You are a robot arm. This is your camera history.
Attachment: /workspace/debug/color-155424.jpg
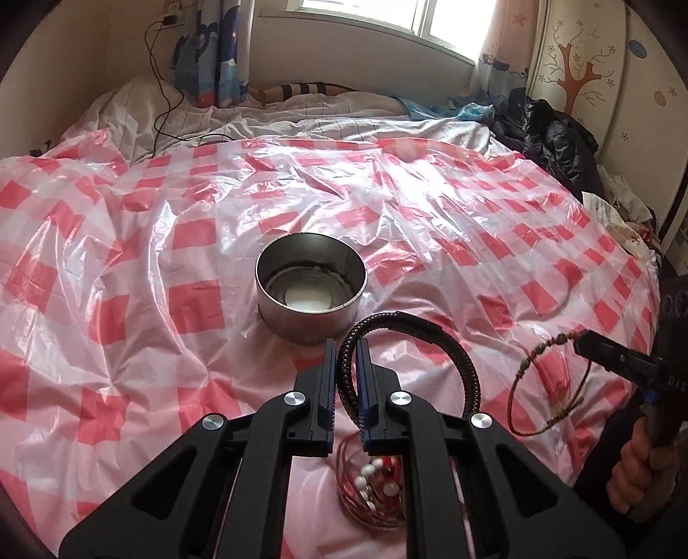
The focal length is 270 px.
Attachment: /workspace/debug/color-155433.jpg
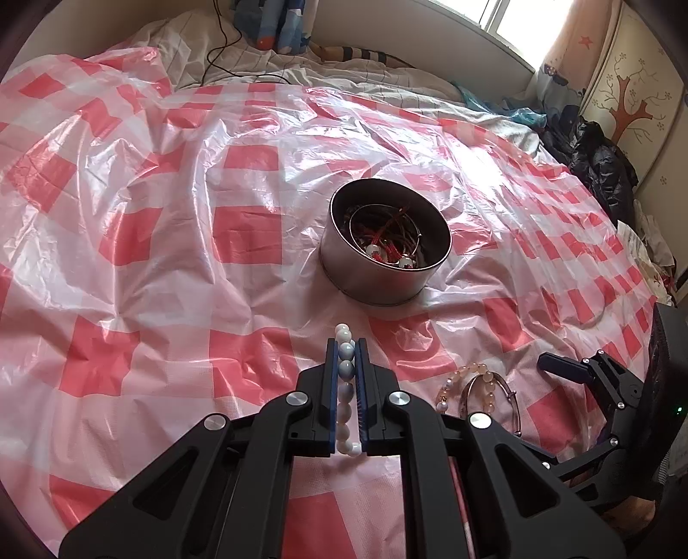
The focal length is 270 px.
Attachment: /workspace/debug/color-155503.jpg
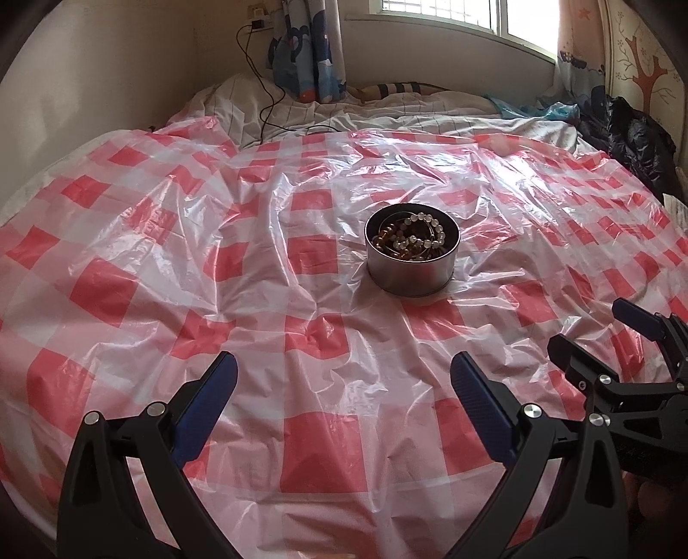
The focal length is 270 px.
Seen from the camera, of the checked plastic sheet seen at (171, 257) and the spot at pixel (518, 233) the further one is the spot at pixel (518, 233).
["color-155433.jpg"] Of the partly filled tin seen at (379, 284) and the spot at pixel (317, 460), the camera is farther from the partly filled tin seen at (379, 284).
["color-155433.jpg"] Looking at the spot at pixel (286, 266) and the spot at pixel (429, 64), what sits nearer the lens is the spot at pixel (286, 266).
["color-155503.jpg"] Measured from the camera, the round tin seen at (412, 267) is 23.1 centimetres away.
